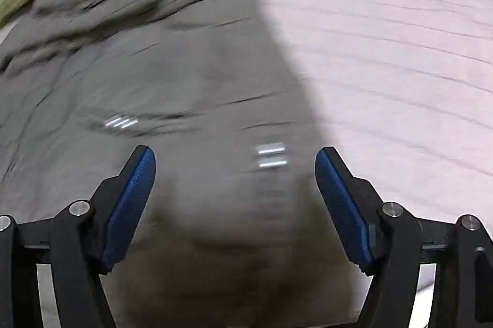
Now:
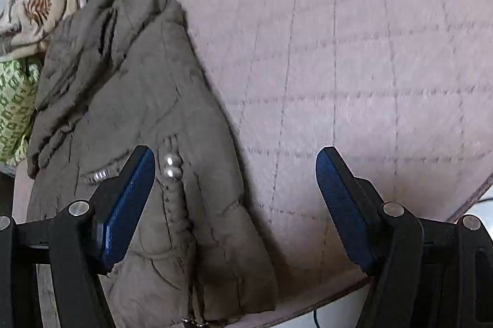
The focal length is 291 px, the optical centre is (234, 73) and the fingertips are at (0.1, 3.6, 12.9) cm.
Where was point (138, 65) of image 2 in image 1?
[199, 28]
